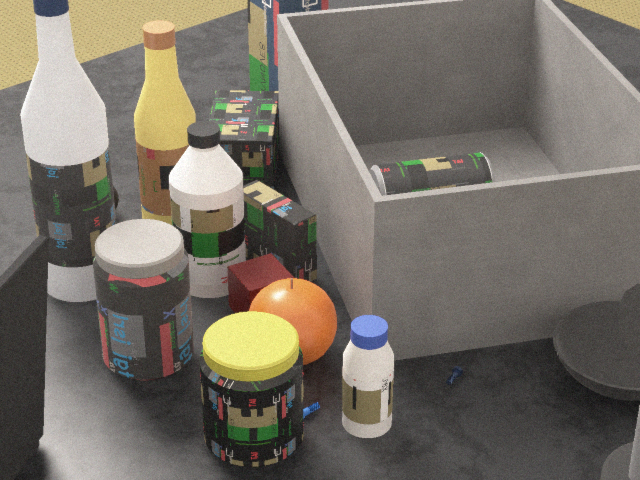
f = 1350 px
Estimate the real-world distance between the bottle at (160,120) and pixel (346,0). Answer in a sentence.
The 3D distance between the bottle at (160,120) and pixel (346,0) comes to 68.6 centimeters.
Tell me if the bottle at (160,120) is farther away than the jar at (252,389). Answer yes or no.
yes
Depth reading at the box at (280,230)? Answer in a sentence.
The photo places the box at (280,230) at a depth of 129.7 centimeters.
I need to know which is nearer the camera, pixel (175,314) or pixel (346,0). Answer in a sentence.
In the depth comparison of pixel (175,314) and pixel (346,0), the closer one is pixel (175,314).
Compute the depth of pixel (583,242) in camera coordinates. Answer in a sentence.
Along the camera's viewing axis, pixel (583,242) is 119.9 centimeters out.
From the camera, how far is pixel (238,406)? Answer in a sentence.
The camera sees pixel (238,406) at a depth of 106.1 centimeters.
Give me the range from the camera to pixel (265,445). Answer in a sentence.
The distance from the camera to pixel (265,445) is 108.4 centimeters.
